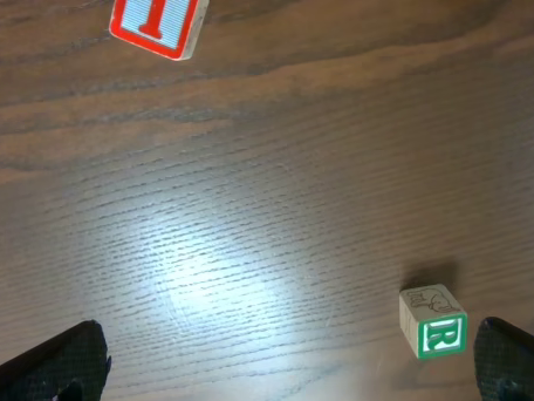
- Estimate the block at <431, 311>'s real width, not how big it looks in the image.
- 1.5 inches
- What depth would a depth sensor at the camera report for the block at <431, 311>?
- 8.9 inches
